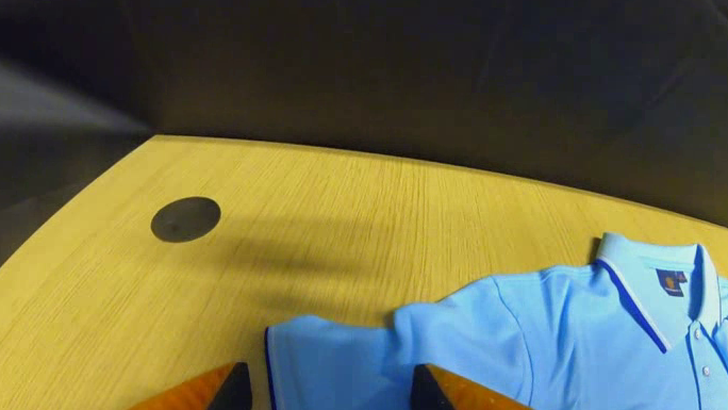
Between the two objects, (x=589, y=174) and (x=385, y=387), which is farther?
(x=589, y=174)

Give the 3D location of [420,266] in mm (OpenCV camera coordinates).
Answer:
(34, 41, 199)

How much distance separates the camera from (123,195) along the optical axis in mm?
237

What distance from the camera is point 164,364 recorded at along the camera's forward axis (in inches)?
5.01

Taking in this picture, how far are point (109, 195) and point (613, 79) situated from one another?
16.24 inches

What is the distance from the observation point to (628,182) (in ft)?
0.860

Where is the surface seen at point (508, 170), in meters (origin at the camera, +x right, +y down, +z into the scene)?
(0.130, -0.036, 0.290)

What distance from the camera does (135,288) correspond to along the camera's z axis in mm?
162

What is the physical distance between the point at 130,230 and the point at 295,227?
12.1cm

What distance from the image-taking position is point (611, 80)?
18.3 centimetres

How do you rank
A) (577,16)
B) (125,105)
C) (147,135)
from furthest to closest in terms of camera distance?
(147,135), (125,105), (577,16)

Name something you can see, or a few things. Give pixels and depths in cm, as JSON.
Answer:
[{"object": "wooden table", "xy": [101, 306], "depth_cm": 14.7}, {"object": "light blue polo shirt", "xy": [591, 348], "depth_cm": 15.1}]

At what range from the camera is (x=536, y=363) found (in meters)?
0.146

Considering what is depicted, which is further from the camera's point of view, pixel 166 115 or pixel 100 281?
pixel 166 115

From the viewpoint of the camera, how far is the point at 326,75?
0.768 feet

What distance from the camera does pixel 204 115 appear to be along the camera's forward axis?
0.286m

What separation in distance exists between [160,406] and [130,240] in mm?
150

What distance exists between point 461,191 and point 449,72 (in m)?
0.103
